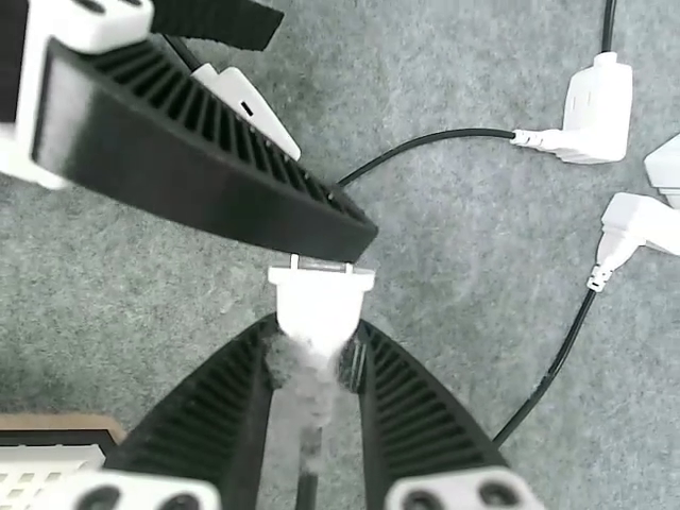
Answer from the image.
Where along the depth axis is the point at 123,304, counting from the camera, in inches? About 9.1 in.
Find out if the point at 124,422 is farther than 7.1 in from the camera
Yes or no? yes
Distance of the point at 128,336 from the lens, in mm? The point at 128,336 sits about 233 mm away.
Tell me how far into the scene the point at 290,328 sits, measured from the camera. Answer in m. 0.117 m.
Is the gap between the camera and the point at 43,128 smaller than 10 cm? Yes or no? yes
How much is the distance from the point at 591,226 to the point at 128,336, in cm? Somewhere around 26.7 cm.
